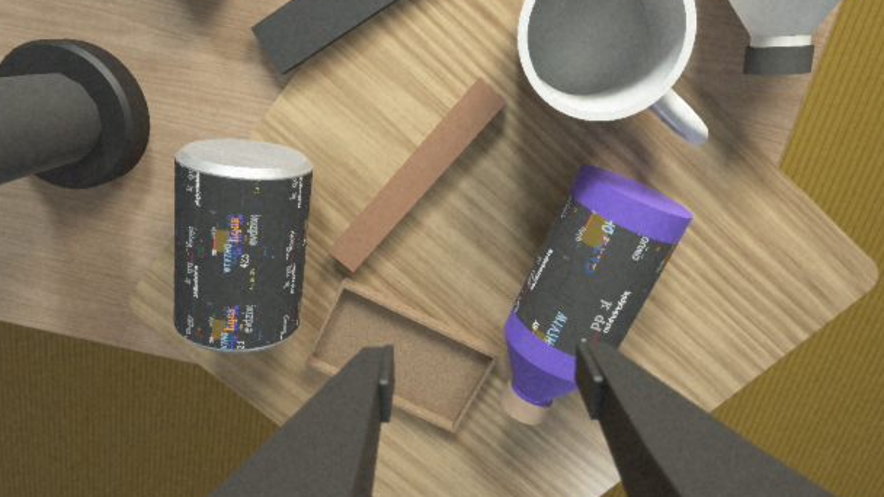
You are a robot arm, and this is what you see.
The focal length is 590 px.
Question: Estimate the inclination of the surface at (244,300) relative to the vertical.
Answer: around 64°

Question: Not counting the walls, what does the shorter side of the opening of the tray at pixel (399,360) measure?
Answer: around 6.3 cm

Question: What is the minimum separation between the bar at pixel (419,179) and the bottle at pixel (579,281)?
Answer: around 5.5 cm

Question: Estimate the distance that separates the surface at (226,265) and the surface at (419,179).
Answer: around 12.0 cm

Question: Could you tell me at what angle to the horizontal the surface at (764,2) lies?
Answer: around 54°

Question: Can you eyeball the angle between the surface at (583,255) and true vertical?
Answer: around 58°

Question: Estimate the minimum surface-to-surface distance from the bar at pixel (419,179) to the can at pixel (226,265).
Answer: around 1.5 cm

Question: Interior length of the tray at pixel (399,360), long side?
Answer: around 10.9 cm

